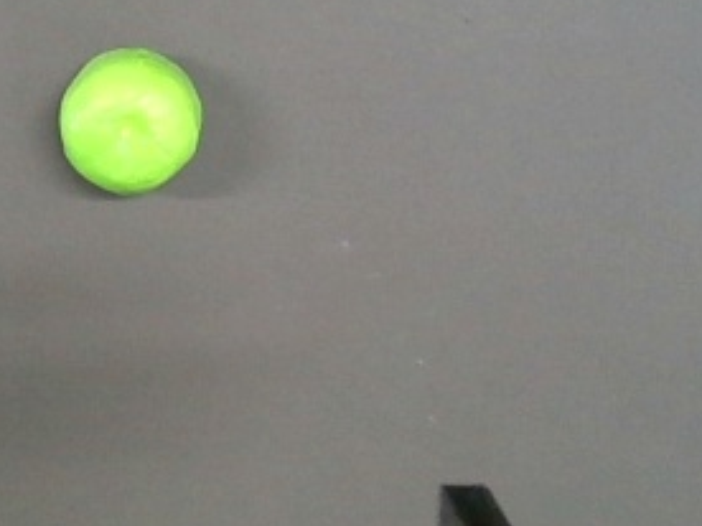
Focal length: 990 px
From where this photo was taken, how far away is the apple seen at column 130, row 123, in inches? 19.1 inches
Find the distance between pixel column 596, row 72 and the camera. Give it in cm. 59.0 centimetres
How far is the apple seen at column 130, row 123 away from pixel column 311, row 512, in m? 0.287 metres
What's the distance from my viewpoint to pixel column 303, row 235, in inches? 23.2 inches
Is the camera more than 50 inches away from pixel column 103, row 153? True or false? false
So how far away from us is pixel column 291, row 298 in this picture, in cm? 60.0 centimetres
